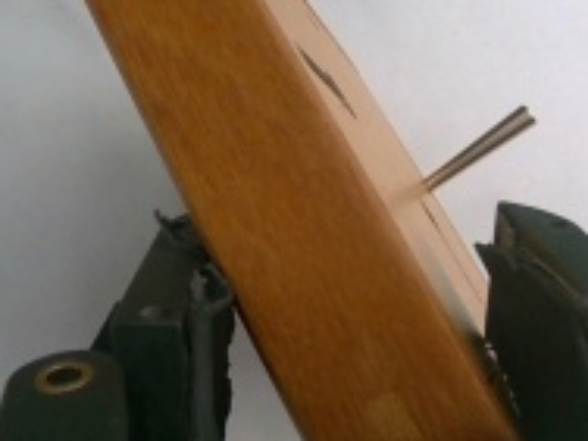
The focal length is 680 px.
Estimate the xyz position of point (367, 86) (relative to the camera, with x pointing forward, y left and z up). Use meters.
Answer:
(0.277, -0.030, 0.055)

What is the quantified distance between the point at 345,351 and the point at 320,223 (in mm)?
15

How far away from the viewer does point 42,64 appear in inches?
8.57

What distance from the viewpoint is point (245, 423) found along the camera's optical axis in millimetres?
191

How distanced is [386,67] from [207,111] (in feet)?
0.71

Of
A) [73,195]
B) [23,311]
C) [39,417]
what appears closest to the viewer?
[39,417]

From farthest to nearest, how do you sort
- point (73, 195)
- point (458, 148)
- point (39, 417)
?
point (458, 148), point (73, 195), point (39, 417)

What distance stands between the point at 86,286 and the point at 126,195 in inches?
1.28

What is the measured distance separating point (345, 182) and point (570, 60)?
31.6cm

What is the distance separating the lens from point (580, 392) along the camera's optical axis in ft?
0.24

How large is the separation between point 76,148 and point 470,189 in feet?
0.50

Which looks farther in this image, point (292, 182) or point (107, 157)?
point (107, 157)

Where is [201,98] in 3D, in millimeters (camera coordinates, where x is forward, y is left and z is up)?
(82, 11, 15)

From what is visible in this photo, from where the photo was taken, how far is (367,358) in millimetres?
76

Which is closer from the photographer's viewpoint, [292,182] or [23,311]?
[292,182]

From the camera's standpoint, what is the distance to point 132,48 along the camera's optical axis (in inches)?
3.28

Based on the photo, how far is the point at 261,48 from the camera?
0.268 ft

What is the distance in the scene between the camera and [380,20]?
0.987 ft

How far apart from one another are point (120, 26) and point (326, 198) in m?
0.03

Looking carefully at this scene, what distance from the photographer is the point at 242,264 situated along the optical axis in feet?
0.26

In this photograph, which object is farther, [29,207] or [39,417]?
[29,207]

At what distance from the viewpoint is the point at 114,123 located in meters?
0.22

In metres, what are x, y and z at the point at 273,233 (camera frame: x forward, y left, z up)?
(0.079, 0.002, -0.001)
